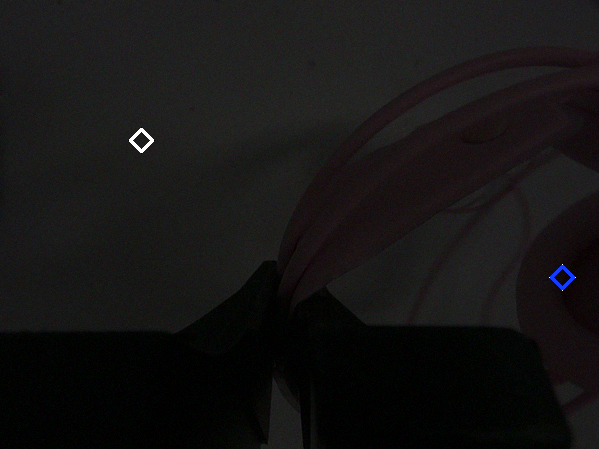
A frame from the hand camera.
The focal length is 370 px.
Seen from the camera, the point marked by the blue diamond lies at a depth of 7.0 inches.
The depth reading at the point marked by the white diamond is 10.6 inches.
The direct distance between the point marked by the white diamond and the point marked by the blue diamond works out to 10.9 inches.
